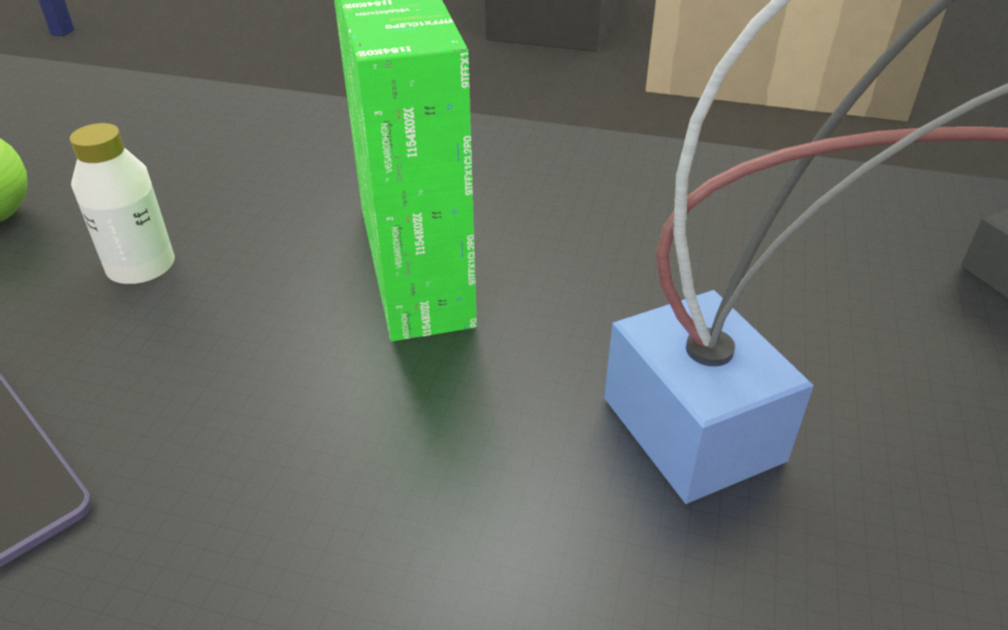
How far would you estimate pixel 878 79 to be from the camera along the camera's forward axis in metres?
2.194

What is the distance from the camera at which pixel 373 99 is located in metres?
0.442

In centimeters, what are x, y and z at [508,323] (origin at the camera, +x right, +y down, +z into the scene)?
(0.3, 0.6, 56.7)

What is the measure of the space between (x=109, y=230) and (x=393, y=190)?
224 millimetres

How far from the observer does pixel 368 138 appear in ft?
1.495

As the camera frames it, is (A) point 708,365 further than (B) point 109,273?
No

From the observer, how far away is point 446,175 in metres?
0.483

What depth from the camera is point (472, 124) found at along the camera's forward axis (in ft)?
2.555

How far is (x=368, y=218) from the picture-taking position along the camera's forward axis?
0.592 m

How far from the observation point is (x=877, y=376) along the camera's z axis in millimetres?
528

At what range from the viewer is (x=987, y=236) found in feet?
1.919

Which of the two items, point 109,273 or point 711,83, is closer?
point 711,83

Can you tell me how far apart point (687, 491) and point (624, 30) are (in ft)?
8.235

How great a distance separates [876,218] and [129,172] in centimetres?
55.2

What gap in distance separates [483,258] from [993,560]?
14.49 inches

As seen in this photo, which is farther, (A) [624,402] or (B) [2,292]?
(B) [2,292]

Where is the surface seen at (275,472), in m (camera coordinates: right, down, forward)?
(-0.128, 0.088, 0.471)
